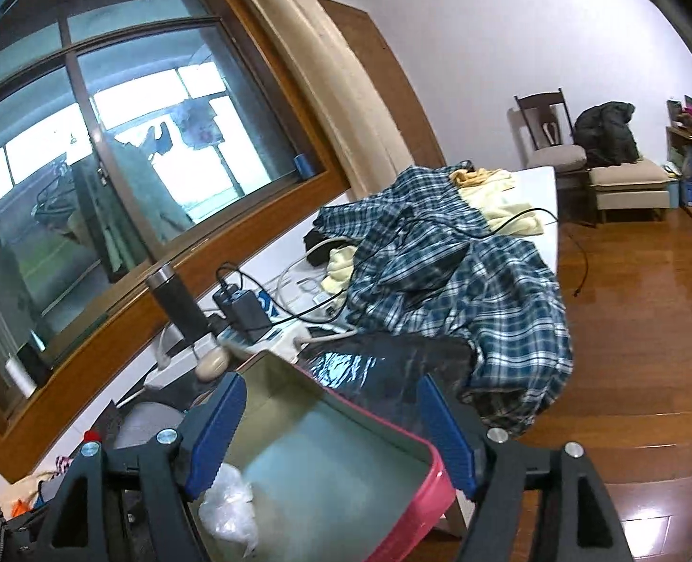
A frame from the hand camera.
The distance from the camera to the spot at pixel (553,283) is 0.286 meters.
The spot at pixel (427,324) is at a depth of 0.317 meters.
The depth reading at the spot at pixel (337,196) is 1.171 meters.
